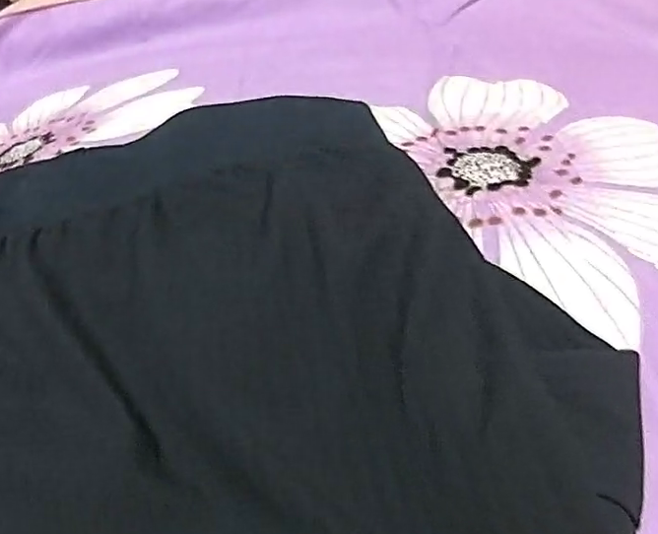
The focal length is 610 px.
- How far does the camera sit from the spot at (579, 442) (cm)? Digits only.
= 12.6
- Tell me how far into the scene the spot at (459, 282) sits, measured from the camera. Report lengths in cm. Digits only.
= 16.1
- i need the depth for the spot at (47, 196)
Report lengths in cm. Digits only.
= 24.7
